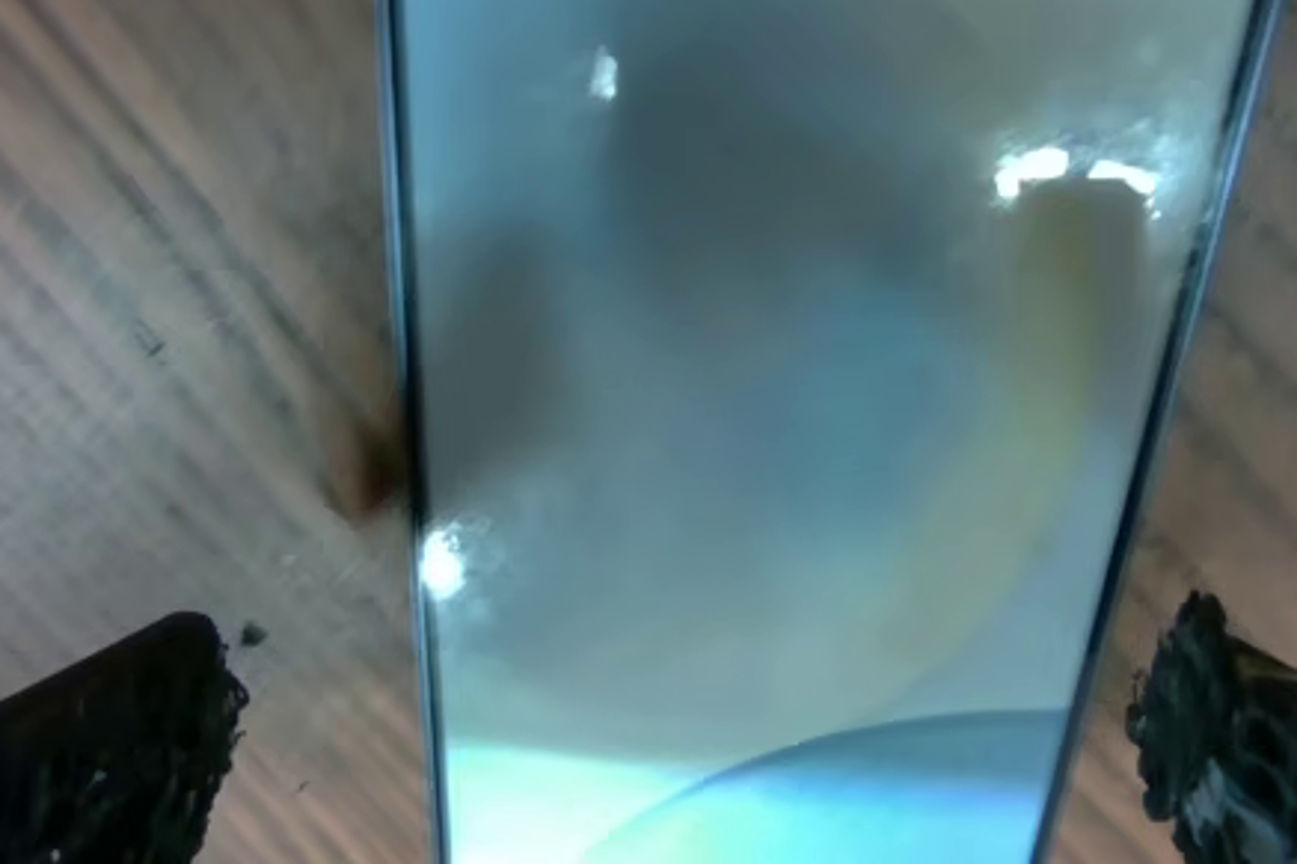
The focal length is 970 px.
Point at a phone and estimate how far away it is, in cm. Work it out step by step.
Pixel: (790, 241)
Edges: (408, 329), (1179, 329)
Size in the image = 1179 - 408 = 771 px
Actual size ≈ 7.5 cm
Depth = focal length · actual size / size in the image = 970 · 7.5 / 771 = 9.4 cm
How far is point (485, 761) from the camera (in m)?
0.114
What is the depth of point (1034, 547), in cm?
10.0
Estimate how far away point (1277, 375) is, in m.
0.103
